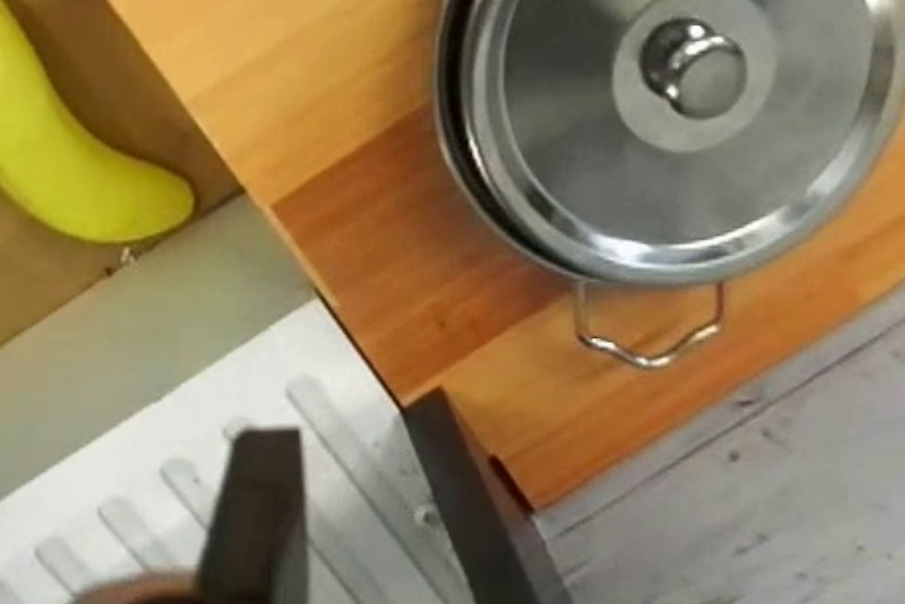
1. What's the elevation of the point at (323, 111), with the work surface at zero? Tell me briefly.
Relative to the work surface, the height of the point at (323, 111) is 0.000 m.
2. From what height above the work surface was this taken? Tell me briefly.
The camera is 0.318 m above the work surface.
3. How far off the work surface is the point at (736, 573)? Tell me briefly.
Measured up from the work surface, the point at (736, 573) is at 0.060 m.
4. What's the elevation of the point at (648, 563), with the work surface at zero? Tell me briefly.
The point at (648, 563) is 0.042 m above the work surface.
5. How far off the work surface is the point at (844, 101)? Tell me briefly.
The point at (844, 101) is 0.049 m above the work surface.
